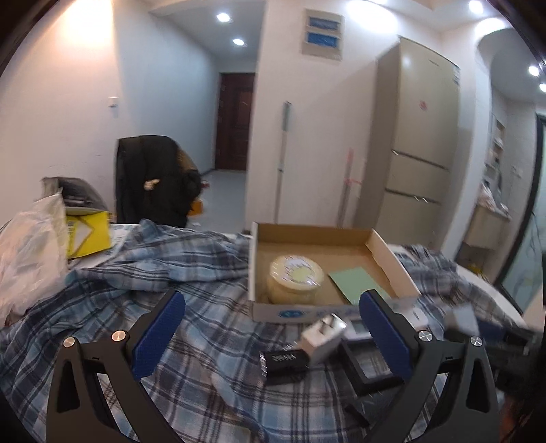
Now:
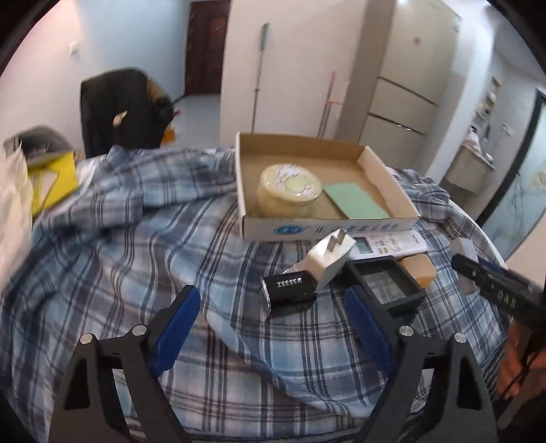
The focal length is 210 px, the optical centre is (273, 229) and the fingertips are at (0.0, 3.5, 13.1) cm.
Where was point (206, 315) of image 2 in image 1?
[211, 375]
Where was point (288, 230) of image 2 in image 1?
[290, 314]
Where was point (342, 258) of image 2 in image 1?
[333, 339]
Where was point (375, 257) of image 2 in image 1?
[370, 337]
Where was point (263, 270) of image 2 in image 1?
[266, 346]
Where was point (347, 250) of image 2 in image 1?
[340, 332]
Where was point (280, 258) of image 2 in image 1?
[282, 337]
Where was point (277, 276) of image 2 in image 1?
[276, 352]
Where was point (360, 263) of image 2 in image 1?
[354, 343]
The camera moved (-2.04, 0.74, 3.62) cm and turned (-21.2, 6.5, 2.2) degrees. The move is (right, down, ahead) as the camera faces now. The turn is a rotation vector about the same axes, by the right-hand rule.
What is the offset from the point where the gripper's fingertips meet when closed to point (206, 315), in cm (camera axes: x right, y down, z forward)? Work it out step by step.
Same point in image 1: (211, 375)
Lens distortion: too large to triangulate
Depth by eye ≈ 14.2 cm
Right of the camera ≈ -4.9 cm
Down from the camera ≈ 6.3 cm
Offset = (right, down, depth) − fingertips = (-4.9, 6.3, 14.2) − (0.0, 3.5, 13.1) = (-4.9, 2.8, 1.1) cm
Would closing now pinch that exact spot? no
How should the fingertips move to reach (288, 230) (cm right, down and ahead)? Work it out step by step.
Same point in image 1: (290, 314)
Lens distortion: too large to triangulate
Depth by eye ≈ 21.2 cm
Right of the camera = (x − centre x) × depth / focal length = (288 − 273) × 21.2 / 210 = 1.5 cm
Down from the camera = (y − centre y) × depth / focal length = (230 − 229) × 21.2 / 210 = 0.1 cm
Offset = (right, down, depth) − fingertips = (1.5, 0.1, 21.2) − (0.0, 3.5, 13.1) = (1.5, -3.4, 8.1) cm
Would closing now pinch that exact spot? no
